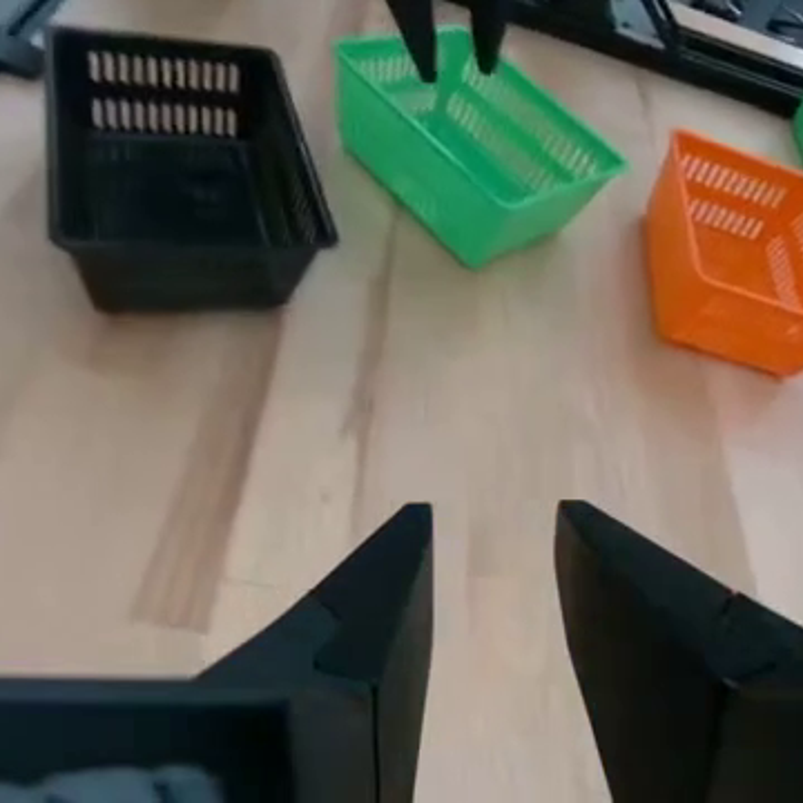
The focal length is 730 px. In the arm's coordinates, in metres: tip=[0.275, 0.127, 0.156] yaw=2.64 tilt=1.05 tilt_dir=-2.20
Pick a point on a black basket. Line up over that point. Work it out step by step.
Black basket: pixel (188, 215)
Spot straight below the gripper: (343, 771)
Gap right in the picture ≈ -0.097 m
Gap up in the picture ≈ 0.250 m
Picture right, in the arm's axes = (cos(yaw), sin(yaw)) = (cos(2.64), sin(2.64)) = (-0.877, 0.481)
Picture up, in the arm's axes = (-sin(yaw), cos(yaw)) = (-0.481, -0.877)
Move = gap right · picture right + gap up · picture up = -0.097 · (-0.877, 0.481) + 0.250 · (-0.481, -0.877) = (-0.035, -0.266) m
New position = tip + move = (0.275, 0.127) + (-0.035, -0.266) = (0.240, -0.139) m
Distance to move = √((-0.035)² + (-0.266)²) = 0.268 m
Lined up before the move (within 0.02 m)? 0.268 ≥ 0.02, so no
